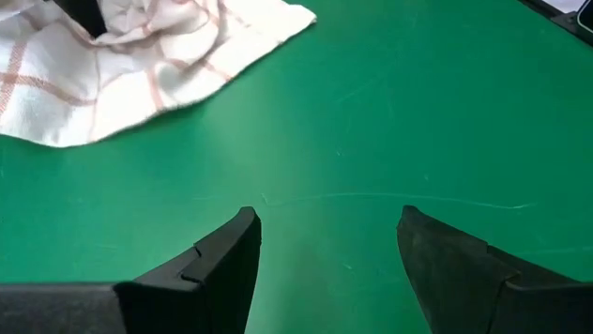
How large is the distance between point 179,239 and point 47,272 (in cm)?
7.1

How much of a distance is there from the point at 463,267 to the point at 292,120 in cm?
15.6

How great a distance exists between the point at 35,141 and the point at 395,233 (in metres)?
0.25

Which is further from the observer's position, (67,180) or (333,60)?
(333,60)

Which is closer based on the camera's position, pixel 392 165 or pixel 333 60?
pixel 392 165

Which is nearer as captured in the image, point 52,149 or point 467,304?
point 467,304

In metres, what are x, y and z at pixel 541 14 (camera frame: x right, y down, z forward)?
(0.202, -0.126, 0.247)

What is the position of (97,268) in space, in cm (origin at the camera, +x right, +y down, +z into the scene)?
(-10.6, 5.4, 16.0)

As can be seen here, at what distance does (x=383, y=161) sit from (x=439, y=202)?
0.127 feet

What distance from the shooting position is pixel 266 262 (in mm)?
154

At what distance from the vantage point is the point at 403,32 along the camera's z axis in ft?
0.83

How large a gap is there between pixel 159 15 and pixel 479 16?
0.897ft

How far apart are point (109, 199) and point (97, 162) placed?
34mm

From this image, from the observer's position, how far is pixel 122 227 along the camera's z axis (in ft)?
0.57

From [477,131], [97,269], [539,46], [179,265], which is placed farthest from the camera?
[539,46]

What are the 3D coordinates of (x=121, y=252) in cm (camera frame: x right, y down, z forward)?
(-9.5, 4.7, 16.4)

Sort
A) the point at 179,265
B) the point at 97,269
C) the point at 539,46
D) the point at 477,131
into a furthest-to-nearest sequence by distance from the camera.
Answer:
the point at 539,46 > the point at 477,131 > the point at 97,269 > the point at 179,265

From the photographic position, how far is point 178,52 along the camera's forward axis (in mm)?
255

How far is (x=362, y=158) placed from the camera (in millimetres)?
185

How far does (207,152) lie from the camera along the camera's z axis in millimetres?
199

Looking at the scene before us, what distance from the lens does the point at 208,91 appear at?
0.757 ft

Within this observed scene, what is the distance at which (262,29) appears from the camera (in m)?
0.27

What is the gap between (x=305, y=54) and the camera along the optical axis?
0.25 metres
